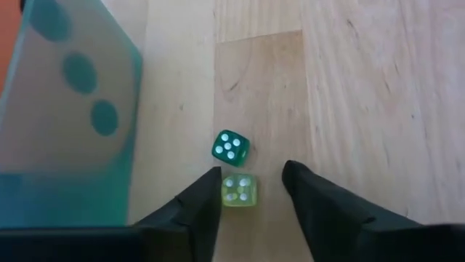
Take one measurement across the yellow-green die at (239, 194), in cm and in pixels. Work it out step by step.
Real size ~ 1.5 cm
Edges: (239, 173), (239, 206)
Apparent size = 206 - 173 = 33 px
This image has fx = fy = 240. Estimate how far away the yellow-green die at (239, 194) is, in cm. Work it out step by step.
Depth = focal length * real size / apparent size = 240 * 1.5 / 33 = 10.9 cm
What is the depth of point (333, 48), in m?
0.12
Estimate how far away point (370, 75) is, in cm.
11.3
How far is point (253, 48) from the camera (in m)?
0.13
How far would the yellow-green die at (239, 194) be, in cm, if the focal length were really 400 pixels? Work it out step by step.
Depth = focal length * real size / apparent size = 400 * 1.5 / 33 = 18.2 cm
